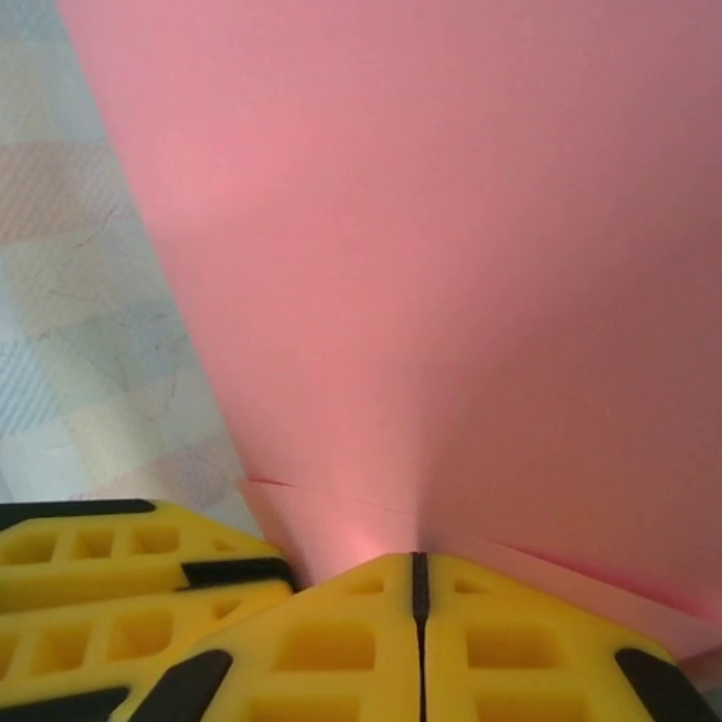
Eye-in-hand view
Point the gripper at the broad pink sheet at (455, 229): going by the camera picture, up or down? -> Go up to aim at the broad pink sheet.
From this vantage point, how far off is the broad pink sheet in cm? -> Approximately 6.6 cm.
What side-to-side motion aligns the claw with the broad pink sheet in cm? -> 0.3 cm to the right, approximately.
